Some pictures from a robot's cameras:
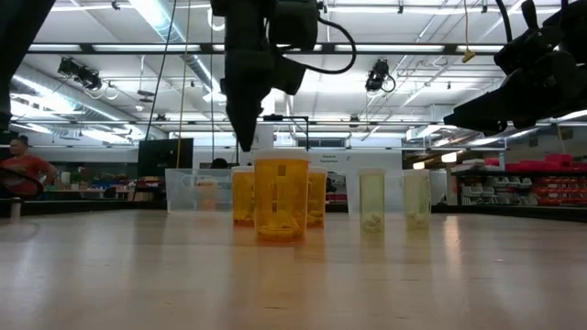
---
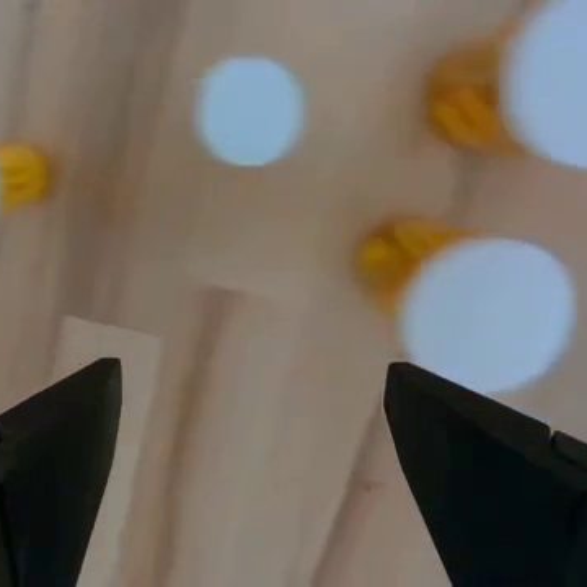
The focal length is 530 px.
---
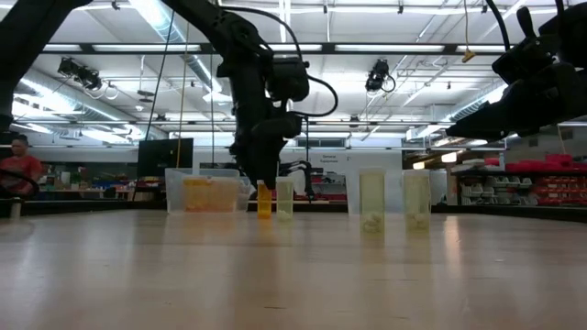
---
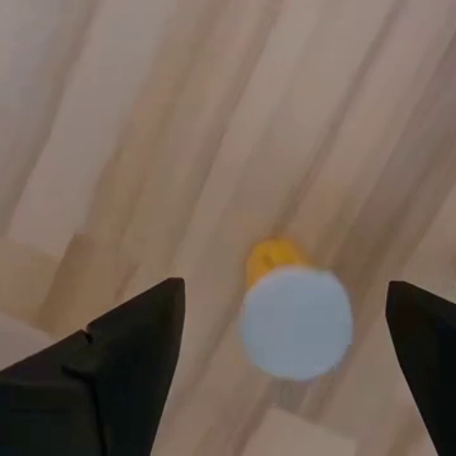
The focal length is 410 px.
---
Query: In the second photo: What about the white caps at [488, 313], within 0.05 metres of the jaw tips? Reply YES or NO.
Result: NO
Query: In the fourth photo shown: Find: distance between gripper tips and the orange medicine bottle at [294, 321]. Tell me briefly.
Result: The orange medicine bottle at [294, 321] sits 0.017 metres from the gripper's fingertips.
